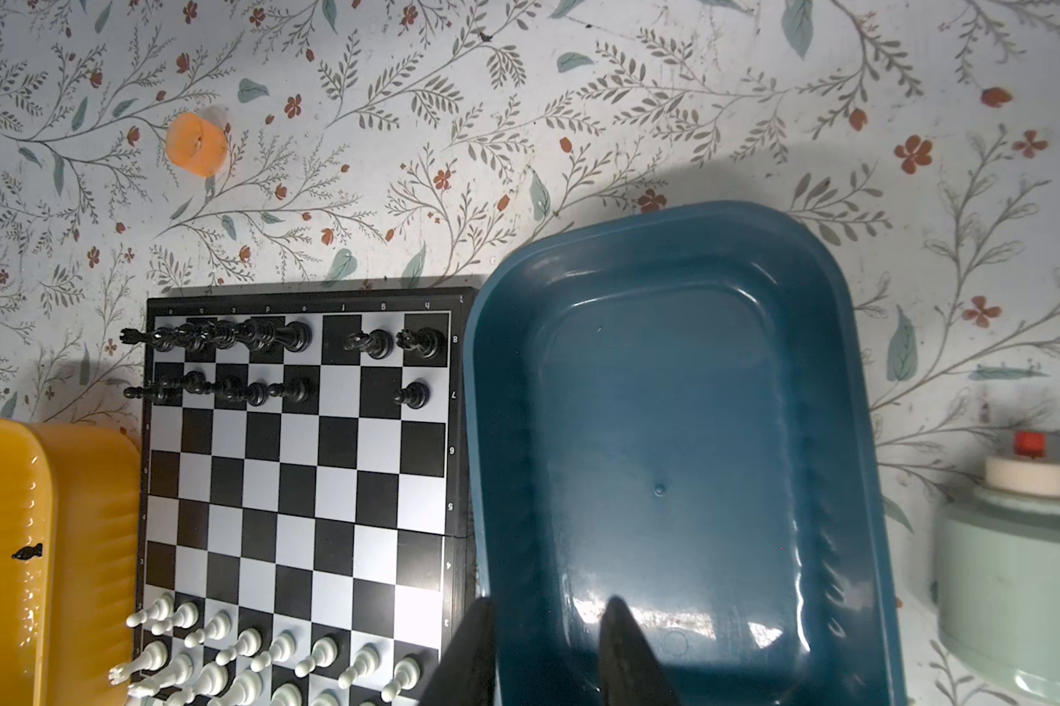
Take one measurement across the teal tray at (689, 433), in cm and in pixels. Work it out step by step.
True size: about 16.5 cm
Opposite edges: (473, 525), (878, 479)
Apparent size = sqrt((878 - 473)^2 + (525 - 479)^2) = 408 px
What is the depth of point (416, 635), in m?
0.27
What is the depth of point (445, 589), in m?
0.26
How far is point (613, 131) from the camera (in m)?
0.26
